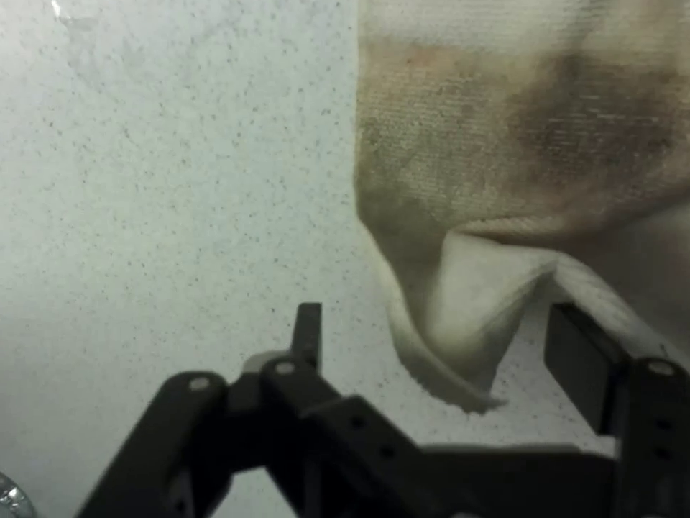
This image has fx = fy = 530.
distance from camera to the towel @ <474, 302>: 6.7 inches
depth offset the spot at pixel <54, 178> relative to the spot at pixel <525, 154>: 4.5 inches
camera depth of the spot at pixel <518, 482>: 3.5 inches
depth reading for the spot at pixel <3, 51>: 10.6 inches
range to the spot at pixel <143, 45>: 9.2 inches
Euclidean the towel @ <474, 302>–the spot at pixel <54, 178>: 9.8 inches
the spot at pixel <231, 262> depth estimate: 10.6 inches
